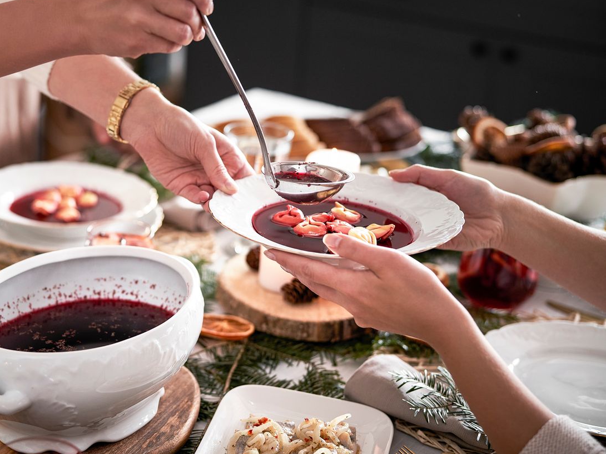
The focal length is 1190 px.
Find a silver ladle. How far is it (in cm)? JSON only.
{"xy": [229, 67], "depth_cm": 116.6}
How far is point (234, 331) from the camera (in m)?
1.291
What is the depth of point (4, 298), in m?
1.128
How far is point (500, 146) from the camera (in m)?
1.556
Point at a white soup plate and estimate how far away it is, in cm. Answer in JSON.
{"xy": [363, 191], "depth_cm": 127.4}
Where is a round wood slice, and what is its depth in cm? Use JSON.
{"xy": [103, 453], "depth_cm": 108.1}
